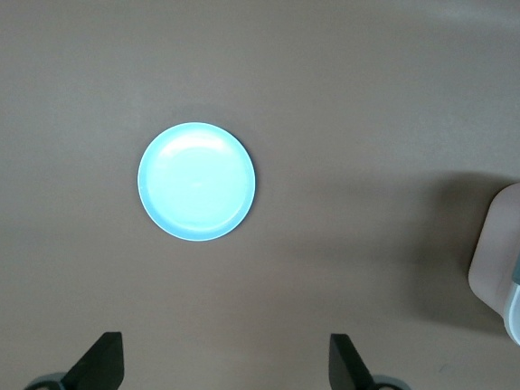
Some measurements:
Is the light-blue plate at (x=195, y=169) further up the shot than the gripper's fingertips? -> Yes.
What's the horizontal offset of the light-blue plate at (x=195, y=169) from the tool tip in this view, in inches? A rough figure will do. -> 3 inches left, roughly.
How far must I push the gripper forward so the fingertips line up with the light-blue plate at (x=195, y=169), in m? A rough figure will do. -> That'd be 0.41 meters.
